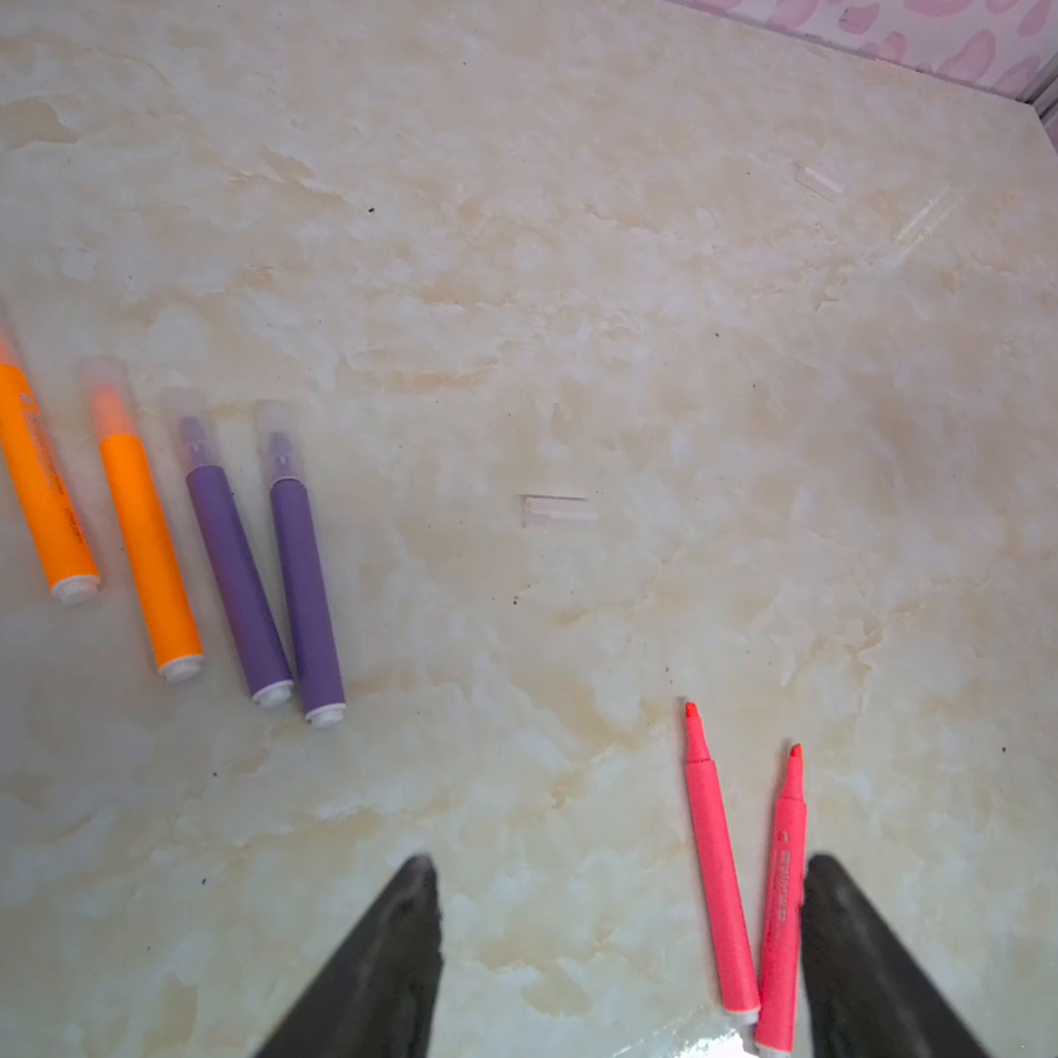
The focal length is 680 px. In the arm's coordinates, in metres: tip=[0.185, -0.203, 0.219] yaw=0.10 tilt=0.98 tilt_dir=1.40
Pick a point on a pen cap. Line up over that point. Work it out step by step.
Pen cap: at (272, 412)
Going straight down, the gripper lands at: (418, 872)
Gap right in the picture ≈ -0.089 m
Gap up in the picture ≈ 0.179 m
Picture right, in the arm's axes = (cos(yaw), sin(yaw)) = (cos(0.10), sin(0.10)) = (0.995, 0.100)
Picture up, in the arm's axes = (-sin(yaw), cos(yaw)) = (-0.100, 0.995)
Move = gap right * picture right + gap up * picture up = -0.089 * (0.995, 0.100) + 0.179 * (-0.100, 0.995) = (-0.106, 0.169) m
New position = tip + move = (0.185, -0.203) + (-0.106, 0.169) = (0.079, -0.034) m
Length of the move = sqrt((-0.106)^2 + 0.169^2) = 0.199 m
Lined up before the move (within 0.02 m)? 0.199 >= 0.02, so no
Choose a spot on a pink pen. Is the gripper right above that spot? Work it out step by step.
Pink pen: at (786, 838)
Going straight down, the gripper lands at: (418, 872)
Gap right in the picture ≈ 0.165 m
Gap up in the picture ≈ 0.013 m
Picture right, in the arm's axes = (cos(yaw), sin(yaw)) = (cos(0.10), sin(0.10)) = (0.995, 0.100)
Picture up, in the arm's axes = (-sin(yaw), cos(yaw)) = (-0.100, 0.995)
Move = gap right * picture right + gap up * picture up = 0.165 * (0.995, 0.100) + 0.013 * (-0.100, 0.995) = (0.163, 0.029) m
New position = tip + move = (0.185, -0.203) + (0.163, 0.029) = (0.348, -0.174) m
Length of the move = sqrt(0.163^2 + 0.029^2) = 0.166 m
Lined up (within 0.02 m)? 0.166 >= 0.02, so no
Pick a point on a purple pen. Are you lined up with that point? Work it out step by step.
Purple pen: at (320, 677)
Going straight down, the gripper lands at: (418, 872)
Gap right in the picture ≈ -0.048 m
Gap up in the picture ≈ 0.065 m
Picture right, in the arm's axes = (cos(yaw), sin(yaw)) = (cos(0.10), sin(0.10)) = (0.995, 0.100)
Picture up, in the arm's axes = (-sin(yaw), cos(yaw)) = (-0.100, 0.995)
Move = gap right * picture right + gap up * picture up = -0.048 * (0.995, 0.100) + 0.065 * (-0.100, 0.995) = (-0.054, 0.060) m
New position = tip + move = (0.185, -0.203) + (-0.054, 0.060) = (0.131, -0.143) m
Length of the move = sqrt((-0.054)^2 + 0.060^2) = 0.081 m
Lined up (within 0.02 m)? 0.081 >= 0.02, so no
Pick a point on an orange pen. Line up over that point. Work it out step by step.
Orange pen: at (104, 374)
Going straight down, the gripper lands at: (418, 872)
Gap right in the picture ≈ -0.157 m
Gap up in the picture ≈ 0.183 m
Picture right, in the arm's axes = (cos(yaw), sin(yaw)) = (cos(0.10), sin(0.10)) = (0.995, 0.100)
Picture up, in the arm's axes = (-sin(yaw), cos(yaw)) = (-0.100, 0.995)
Move = gap right * picture right + gap up * picture up = -0.157 * (0.995, 0.100) + 0.183 * (-0.100, 0.995) = (-0.175, 0.166) m
New position = tip + move = (0.185, -0.203) + (-0.175, 0.166) = (0.010, -0.037) m
Length of the move = sqrt((-0.175)^2 + 0.166^2) = 0.241 m
Lined up before the move (within 0.02 m)? 0.241 >= 0.02, so no
